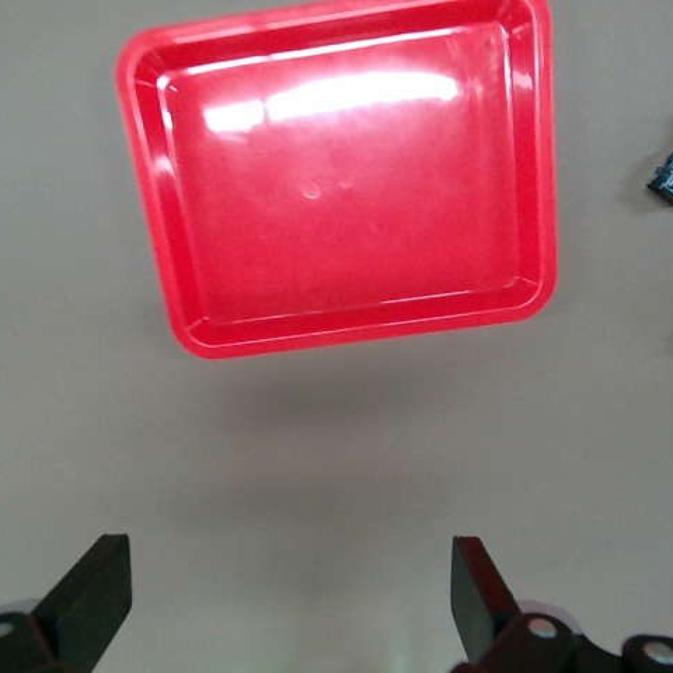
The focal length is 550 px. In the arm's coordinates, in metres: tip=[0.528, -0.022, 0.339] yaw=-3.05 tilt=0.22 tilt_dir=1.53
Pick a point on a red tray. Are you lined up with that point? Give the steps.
Red tray: at (345, 154)
Going straight down, the gripper lands at: (325, 297)
Offset right in the picture ≈ 0.020 m
Offset up in the picture ≈ 0.121 m
Picture right, in the arm's axes = (cos(yaw), sin(yaw)) = (cos(-3.05), sin(-3.05)) = (-0.996, -0.091)
Picture up, in the arm's axes = (-sin(yaw), cos(yaw)) = (0.091, -0.996)
Move = offset right × picture right + offset up × picture up = 0.020 × (-0.996, -0.091) + 0.121 × (0.091, -0.996) = (-0.009, -0.122) m
Target = tip + move = (0.528, -0.022) + (-0.009, -0.122) = (0.519, -0.144) m
Length of the move = √((-0.009)² + (-0.122)²) = 0.122 m
Lined up (within 0.02 m)? 0.122 ≥ 0.02, so no
